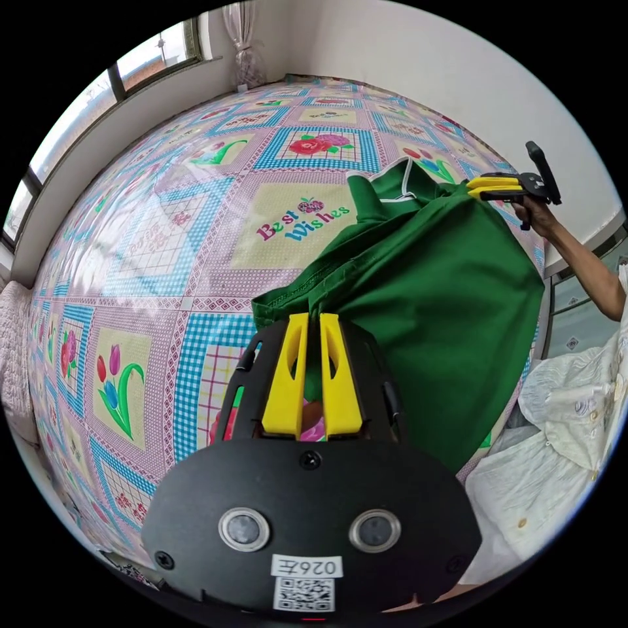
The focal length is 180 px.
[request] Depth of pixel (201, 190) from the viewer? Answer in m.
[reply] Pixel (201, 190) is at a depth of 0.344 meters.
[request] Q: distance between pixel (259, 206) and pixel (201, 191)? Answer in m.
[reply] Pixel (201, 191) lies at a distance from pixel (259, 206) of about 0.201 meters.
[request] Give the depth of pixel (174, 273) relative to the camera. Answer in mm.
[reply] Pixel (174, 273) has a depth from the camera of 287 millimeters.
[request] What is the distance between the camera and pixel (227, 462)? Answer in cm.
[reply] The range from the camera to pixel (227, 462) is 4.4 centimeters.
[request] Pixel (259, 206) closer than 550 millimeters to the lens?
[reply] yep
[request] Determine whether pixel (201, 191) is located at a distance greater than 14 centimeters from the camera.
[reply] yep
